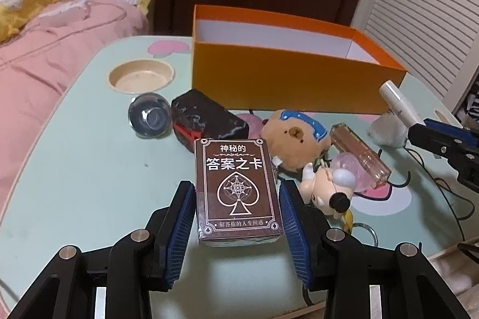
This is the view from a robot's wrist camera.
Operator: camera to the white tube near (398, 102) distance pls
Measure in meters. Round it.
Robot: 0.18 m.
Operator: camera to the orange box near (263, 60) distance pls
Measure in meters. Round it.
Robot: 0.20 m.
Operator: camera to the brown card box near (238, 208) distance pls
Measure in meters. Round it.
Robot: 0.11 m.
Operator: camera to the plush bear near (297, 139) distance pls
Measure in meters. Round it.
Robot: 0.17 m.
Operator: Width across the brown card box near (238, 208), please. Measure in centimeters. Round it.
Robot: 4 cm.
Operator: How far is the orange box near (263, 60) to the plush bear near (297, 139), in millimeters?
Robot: 71 mm.
